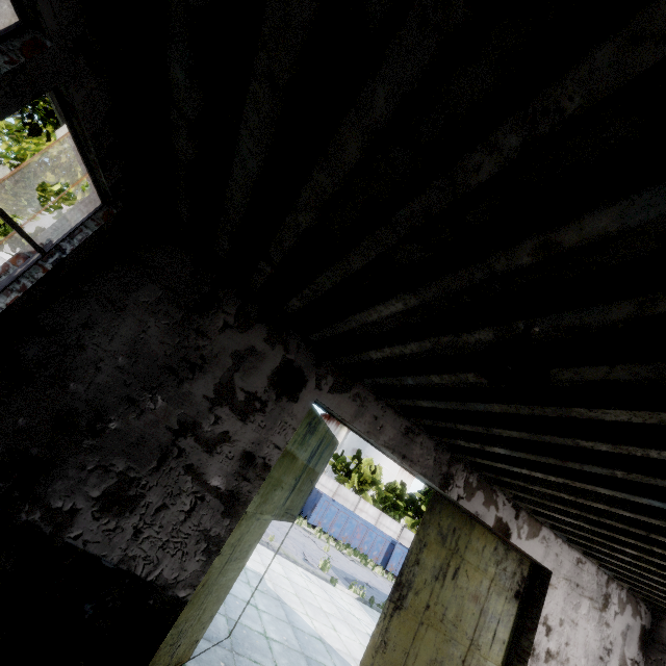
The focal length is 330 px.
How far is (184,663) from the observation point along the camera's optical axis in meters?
4.71

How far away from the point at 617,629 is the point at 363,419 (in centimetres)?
692

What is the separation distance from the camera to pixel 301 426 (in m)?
5.07

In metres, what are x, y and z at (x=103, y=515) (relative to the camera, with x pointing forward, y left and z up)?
(3.57, 2.46, -1.96)

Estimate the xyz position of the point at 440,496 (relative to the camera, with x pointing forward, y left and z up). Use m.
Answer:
(5.65, -1.83, -2.78)

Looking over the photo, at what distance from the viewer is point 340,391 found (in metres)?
4.89

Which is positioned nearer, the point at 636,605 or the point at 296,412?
the point at 296,412

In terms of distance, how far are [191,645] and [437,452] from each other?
4494 millimetres

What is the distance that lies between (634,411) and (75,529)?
16.7 ft

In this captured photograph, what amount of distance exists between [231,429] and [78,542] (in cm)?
182

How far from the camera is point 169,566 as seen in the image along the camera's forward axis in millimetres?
3732

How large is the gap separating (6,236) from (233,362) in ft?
119

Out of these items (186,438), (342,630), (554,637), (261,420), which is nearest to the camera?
(186,438)

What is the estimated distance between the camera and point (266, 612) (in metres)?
7.95

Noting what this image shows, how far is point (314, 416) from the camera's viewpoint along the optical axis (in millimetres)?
5406

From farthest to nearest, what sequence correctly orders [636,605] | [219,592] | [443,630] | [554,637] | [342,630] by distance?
[342,630], [636,605], [554,637], [443,630], [219,592]

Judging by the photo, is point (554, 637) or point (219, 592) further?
point (554, 637)

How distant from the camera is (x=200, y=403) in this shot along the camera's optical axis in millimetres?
4113

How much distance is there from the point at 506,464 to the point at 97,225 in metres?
5.82

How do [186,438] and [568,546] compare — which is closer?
[186,438]

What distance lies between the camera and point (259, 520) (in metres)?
5.08

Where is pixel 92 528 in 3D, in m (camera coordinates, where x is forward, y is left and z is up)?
(3.51, 2.54, -2.06)

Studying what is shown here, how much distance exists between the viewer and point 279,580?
10453mm
